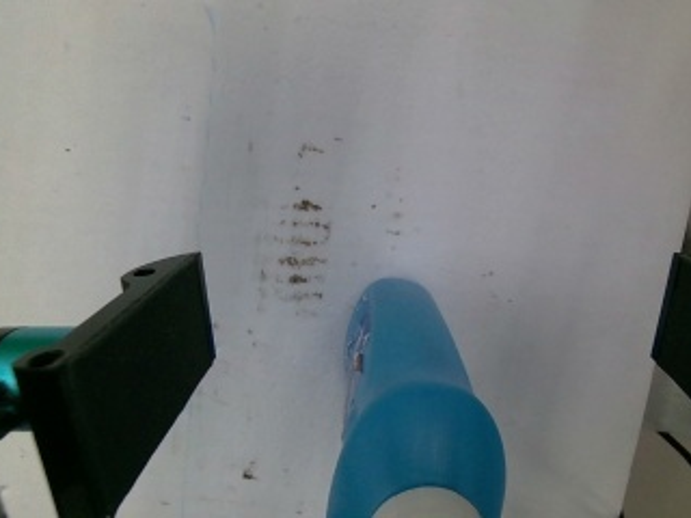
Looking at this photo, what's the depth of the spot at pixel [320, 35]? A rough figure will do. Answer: 27 centimeters
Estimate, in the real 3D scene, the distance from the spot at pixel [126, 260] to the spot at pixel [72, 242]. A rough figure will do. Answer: 3 centimeters
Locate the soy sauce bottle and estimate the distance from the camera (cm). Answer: no soy sauce bottle in this image
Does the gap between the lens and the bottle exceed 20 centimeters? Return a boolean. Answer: false
